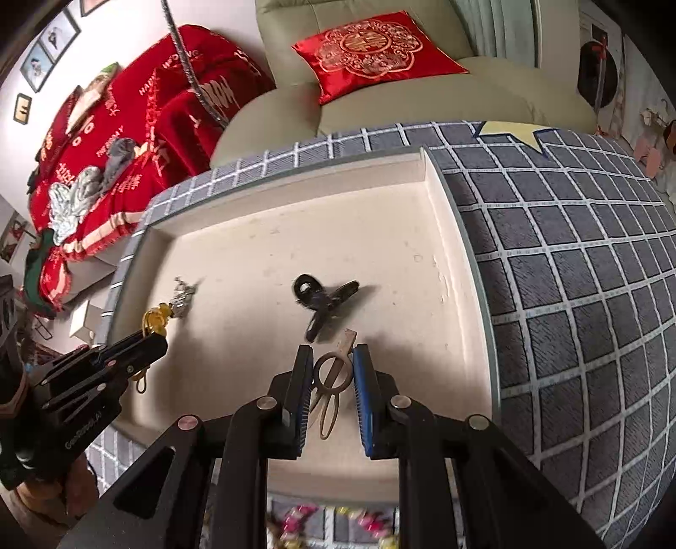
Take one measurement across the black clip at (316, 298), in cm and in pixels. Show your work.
Actual size ≈ 3.0 cm
Edge pixels: (295, 279), (333, 312)
Apparent size = √((333 - 295)² + (312 - 279)²) = 50 px
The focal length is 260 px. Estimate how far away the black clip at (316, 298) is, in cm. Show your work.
Depth = focal length × actual size / apparent size = 260 × 3.0 / 50 = 15.6 cm
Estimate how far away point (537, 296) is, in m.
0.124
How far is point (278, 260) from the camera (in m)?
0.189
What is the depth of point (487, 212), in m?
0.160
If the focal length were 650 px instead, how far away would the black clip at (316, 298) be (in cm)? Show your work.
Depth = focal length × actual size / apparent size = 650 × 3.0 / 50 = 39.0 cm
